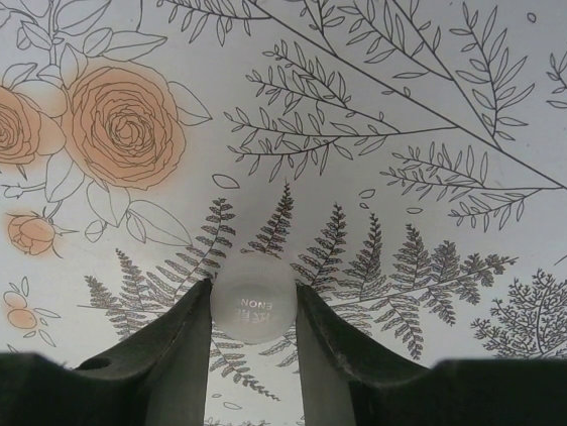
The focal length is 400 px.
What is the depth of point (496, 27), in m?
0.104
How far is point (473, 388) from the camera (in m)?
0.034
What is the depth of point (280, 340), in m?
0.162
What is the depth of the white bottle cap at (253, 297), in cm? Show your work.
Actual size ~ 3.2 cm
Endpoints: (253, 252), (253, 343)
Apparent size = 343 - 252 = 91 px
Depth = focal length * actual size / apparent size = 400 * 3.2 / 91 = 14.1 cm
